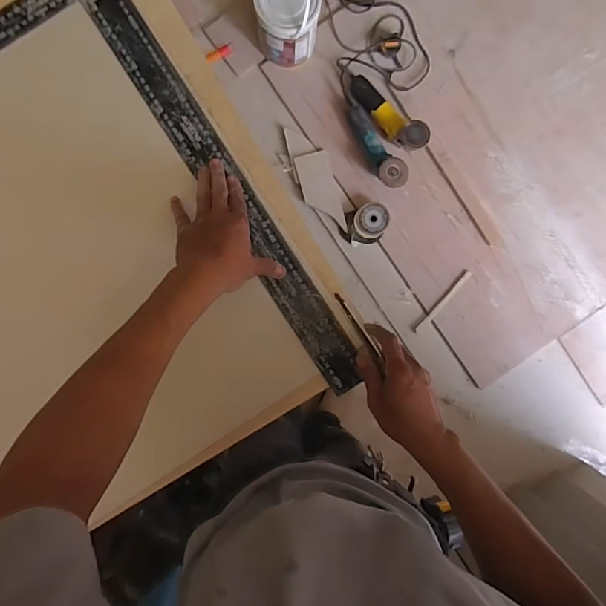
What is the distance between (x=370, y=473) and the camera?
2.045 ft

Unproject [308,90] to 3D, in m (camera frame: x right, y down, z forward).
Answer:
(0.017, -0.666, 1.374)

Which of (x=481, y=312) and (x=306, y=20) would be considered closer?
(x=306, y=20)

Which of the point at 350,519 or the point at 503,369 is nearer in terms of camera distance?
the point at 350,519

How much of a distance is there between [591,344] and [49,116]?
59.49 inches

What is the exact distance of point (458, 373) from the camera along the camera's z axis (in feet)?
4.420

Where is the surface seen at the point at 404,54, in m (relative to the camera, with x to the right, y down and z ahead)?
(0.303, -0.742, 1.310)

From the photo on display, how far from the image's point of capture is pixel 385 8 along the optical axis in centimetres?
130.7

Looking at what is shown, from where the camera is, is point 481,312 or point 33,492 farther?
point 481,312

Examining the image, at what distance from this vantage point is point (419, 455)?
1.522 feet

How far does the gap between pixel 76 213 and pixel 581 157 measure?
145.6 centimetres

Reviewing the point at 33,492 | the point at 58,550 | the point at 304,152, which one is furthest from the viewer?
the point at 304,152

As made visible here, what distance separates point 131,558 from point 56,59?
1.210 metres

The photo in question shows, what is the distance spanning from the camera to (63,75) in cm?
52.8

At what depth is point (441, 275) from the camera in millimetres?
1346

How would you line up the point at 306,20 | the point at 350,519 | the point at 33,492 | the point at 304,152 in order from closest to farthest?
the point at 33,492 → the point at 350,519 → the point at 306,20 → the point at 304,152

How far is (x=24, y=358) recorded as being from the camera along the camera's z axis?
21.56 inches

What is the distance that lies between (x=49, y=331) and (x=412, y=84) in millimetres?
1217

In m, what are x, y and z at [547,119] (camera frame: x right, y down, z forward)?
(0.765, -0.575, 1.372)

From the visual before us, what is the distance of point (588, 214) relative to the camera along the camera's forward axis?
1366mm

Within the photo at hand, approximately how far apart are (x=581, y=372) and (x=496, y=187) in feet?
2.073

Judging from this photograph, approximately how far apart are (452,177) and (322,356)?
995mm

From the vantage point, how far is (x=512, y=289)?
1345 millimetres
